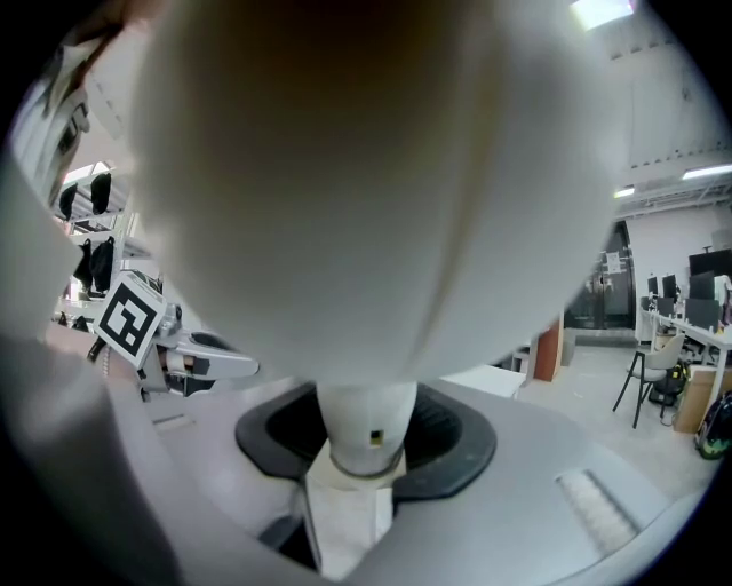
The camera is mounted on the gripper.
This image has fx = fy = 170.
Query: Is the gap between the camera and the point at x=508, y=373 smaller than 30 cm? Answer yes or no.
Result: no
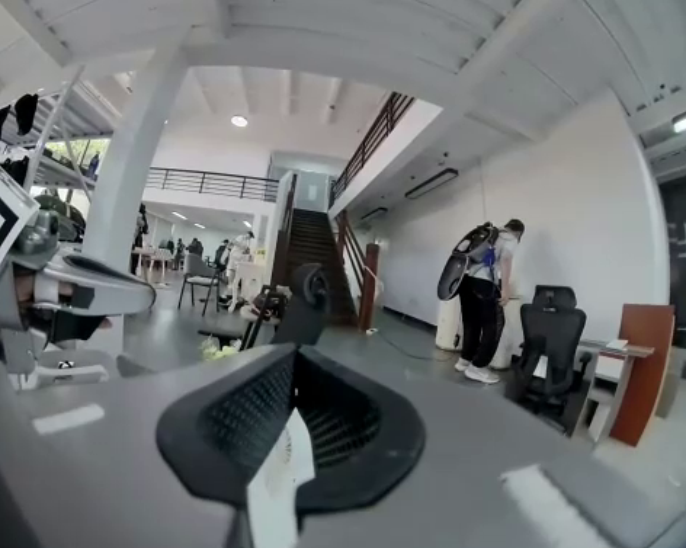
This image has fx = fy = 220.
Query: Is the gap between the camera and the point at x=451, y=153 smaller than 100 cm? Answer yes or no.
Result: no
